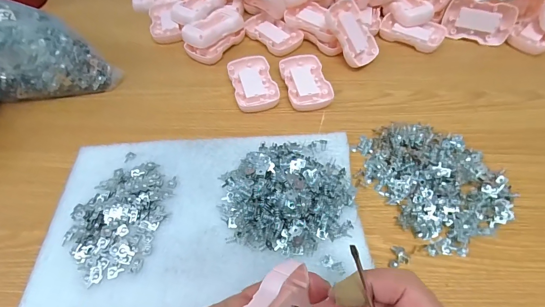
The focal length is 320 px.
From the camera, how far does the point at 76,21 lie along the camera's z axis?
1.841 feet

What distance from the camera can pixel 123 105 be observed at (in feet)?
1.38

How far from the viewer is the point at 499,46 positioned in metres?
0.47

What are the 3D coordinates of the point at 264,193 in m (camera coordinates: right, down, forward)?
(-0.007, 0.038, 0.303)

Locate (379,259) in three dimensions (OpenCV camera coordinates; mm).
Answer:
(99, 98, 297)

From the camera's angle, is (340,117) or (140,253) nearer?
(140,253)

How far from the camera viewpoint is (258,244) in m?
0.29

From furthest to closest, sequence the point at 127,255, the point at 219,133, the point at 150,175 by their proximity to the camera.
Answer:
the point at 219,133 > the point at 150,175 > the point at 127,255

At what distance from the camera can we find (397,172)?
334 mm

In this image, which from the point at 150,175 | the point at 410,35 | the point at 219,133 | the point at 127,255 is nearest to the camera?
the point at 127,255

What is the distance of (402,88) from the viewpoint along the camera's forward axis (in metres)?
0.42

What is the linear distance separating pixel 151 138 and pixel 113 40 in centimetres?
21.3

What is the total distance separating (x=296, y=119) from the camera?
398 mm

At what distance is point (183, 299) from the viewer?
0.27 m

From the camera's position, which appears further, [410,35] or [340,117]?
[410,35]

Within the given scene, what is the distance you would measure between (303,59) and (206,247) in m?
0.28

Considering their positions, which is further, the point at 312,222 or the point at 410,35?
the point at 410,35

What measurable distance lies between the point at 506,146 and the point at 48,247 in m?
0.49

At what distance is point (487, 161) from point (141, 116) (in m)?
0.42

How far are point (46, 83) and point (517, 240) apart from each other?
1.835 feet

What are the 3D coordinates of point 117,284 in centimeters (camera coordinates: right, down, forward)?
(-13.7, 11.6, 28.4)

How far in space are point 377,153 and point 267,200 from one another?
0.460 feet

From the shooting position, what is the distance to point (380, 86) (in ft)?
1.39
